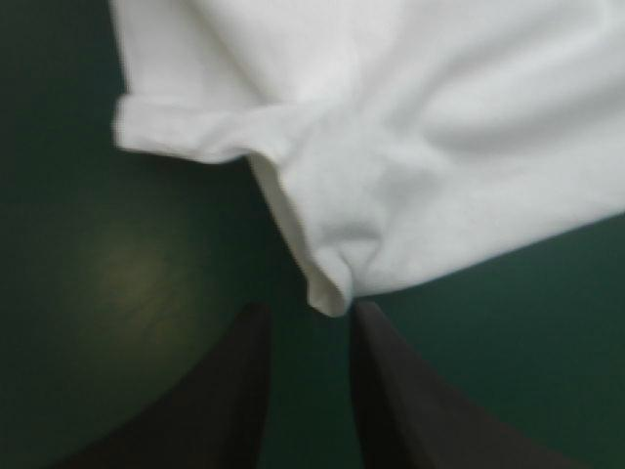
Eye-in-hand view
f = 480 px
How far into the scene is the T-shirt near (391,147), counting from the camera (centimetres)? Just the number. 15.7
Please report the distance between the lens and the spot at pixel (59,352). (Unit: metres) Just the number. 0.189
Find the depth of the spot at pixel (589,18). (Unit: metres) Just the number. 0.170
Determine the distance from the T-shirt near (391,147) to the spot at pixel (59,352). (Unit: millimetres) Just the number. 148
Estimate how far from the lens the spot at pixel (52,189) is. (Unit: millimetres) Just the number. 180
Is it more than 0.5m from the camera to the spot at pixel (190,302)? No
